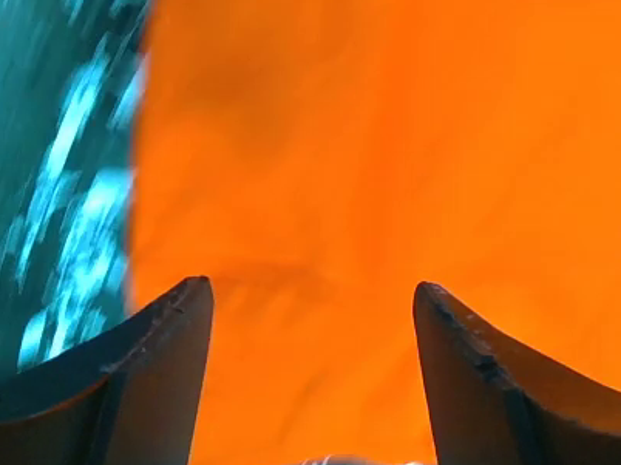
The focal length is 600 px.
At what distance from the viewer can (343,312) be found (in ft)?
0.90

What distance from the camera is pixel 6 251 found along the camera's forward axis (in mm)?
220

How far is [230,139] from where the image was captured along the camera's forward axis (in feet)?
0.74

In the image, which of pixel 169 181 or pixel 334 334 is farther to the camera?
pixel 334 334

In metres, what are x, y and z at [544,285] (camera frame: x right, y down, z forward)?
(0.117, 0.026, 0.300)

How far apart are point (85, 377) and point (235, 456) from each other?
0.752 feet

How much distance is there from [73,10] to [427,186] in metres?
0.15

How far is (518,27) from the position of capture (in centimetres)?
23.4

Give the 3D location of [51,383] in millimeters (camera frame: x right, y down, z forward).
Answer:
(-35, 21, 83)

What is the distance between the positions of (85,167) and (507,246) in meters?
0.19

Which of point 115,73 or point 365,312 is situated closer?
point 115,73

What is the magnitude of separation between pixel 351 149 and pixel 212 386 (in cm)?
12.4

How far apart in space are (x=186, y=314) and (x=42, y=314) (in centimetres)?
13.9

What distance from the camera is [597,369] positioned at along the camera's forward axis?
1.123 feet

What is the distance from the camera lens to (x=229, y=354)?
268 mm

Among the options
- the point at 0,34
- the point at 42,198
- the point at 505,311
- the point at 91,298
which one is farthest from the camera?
the point at 505,311

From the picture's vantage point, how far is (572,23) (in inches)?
9.41

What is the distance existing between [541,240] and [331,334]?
11.0cm

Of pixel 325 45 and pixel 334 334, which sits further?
pixel 334 334

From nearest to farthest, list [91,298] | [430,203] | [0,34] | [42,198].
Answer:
[0,34] < [42,198] < [91,298] < [430,203]

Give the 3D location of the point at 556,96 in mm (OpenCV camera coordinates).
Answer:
(105, -58, 253)

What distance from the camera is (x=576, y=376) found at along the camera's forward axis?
0.295ft

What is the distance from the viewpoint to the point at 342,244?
257 mm
